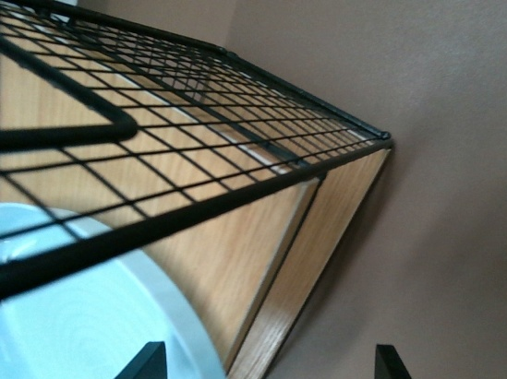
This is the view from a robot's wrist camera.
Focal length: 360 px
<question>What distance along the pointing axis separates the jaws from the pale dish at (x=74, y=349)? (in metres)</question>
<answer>0.036 metres</answer>
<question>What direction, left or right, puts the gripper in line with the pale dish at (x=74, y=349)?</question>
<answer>Left</answer>
